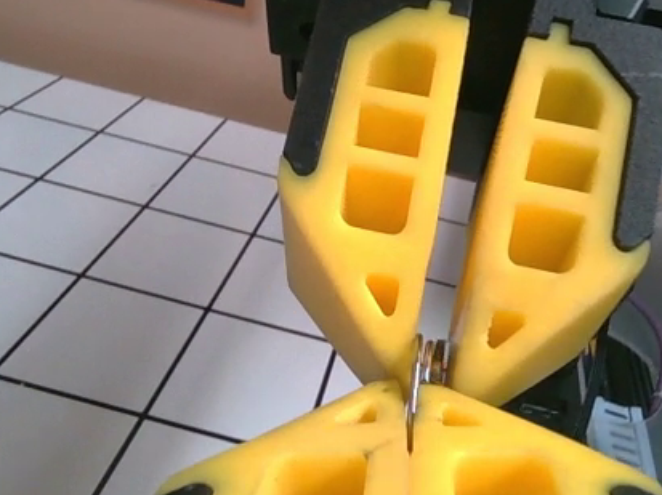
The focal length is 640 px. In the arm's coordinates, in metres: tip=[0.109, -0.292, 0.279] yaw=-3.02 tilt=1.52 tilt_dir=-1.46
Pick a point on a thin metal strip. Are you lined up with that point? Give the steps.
Thin metal strip: pixel (417, 385)
Spot straight below the gripper: (405, 416)
Error right in the image ≈ 0.000 m
Error up in the image ≈ -0.003 m
Image right, in the arm's axes = (cos(yaw), sin(yaw)) = (cos(-3.02), sin(-3.02)) = (-0.993, -0.121)
Image up, in the arm's axes = (-sin(yaw), cos(yaw)) = (0.121, -0.993)
Move = error right × image right + error up × image up = 0.000 × (-0.993, -0.121) + (-0.003) × (0.121, -0.993) = (0.000, 0.003) m
Goal = tip + move = (0.109, -0.292) + (0.000, 0.003) = (0.109, -0.289) m
Length of the move = √(0.000² + 0.003²) = 0.003 m
Lined up (within 0.02 m)? 0.003 < 0.02, so yes
